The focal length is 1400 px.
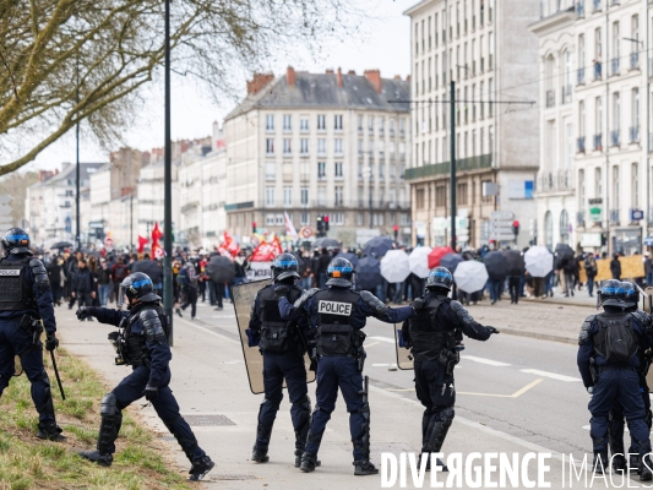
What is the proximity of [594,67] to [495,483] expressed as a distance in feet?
183

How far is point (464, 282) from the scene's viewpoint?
3586 cm

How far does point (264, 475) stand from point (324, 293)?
140 cm

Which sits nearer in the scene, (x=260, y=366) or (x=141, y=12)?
(x=260, y=366)

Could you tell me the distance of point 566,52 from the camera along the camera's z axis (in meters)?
68.8

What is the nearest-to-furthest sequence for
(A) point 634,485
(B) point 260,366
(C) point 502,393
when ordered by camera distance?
(A) point 634,485 → (B) point 260,366 → (C) point 502,393

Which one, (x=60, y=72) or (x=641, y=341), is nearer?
(x=641, y=341)

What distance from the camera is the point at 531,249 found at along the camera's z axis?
39696 millimetres

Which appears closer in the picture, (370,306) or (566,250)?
(370,306)

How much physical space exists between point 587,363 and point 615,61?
5294 cm

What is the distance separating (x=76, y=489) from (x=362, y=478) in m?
2.25

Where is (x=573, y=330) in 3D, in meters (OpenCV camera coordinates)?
(4.89, 1.68, 27.68)

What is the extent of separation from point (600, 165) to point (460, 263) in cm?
2941

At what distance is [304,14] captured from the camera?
65.5 ft

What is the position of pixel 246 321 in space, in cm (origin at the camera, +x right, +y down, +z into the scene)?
(-71, 68, 1252)

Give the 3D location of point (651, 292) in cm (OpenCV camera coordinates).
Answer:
(288, 42, 1243)

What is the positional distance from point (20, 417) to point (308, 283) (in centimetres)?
3260

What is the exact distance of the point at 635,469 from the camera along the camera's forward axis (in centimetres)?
1020

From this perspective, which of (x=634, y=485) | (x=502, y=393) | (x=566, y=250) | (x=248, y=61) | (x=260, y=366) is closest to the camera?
(x=634, y=485)

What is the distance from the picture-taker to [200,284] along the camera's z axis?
47.0m

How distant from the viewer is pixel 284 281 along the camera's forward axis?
10704 millimetres

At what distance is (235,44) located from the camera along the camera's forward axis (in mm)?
23100

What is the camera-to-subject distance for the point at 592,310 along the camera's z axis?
116 feet
